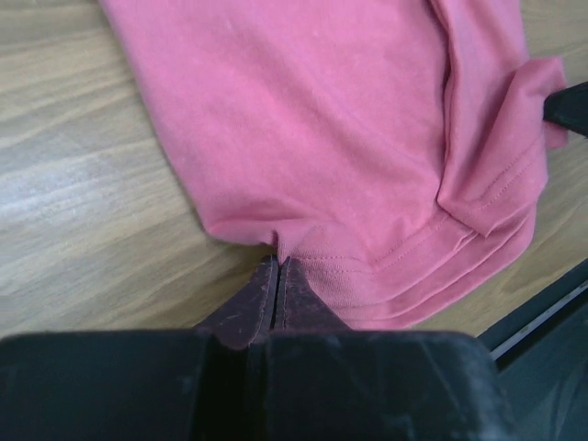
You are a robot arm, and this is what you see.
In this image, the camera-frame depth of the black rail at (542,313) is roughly 24.6 centimetres.
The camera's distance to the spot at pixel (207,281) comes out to 16.2 centimetres.
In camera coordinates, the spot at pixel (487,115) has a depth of 21.1 centimetres.
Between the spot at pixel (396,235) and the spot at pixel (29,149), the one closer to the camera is the spot at pixel (29,149).
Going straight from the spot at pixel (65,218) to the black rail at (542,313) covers 28.9 centimetres.
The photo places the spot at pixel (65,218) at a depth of 14.1 centimetres.
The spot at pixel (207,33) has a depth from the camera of 15.3 centimetres.
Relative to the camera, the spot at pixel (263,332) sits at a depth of 7.6 centimetres.
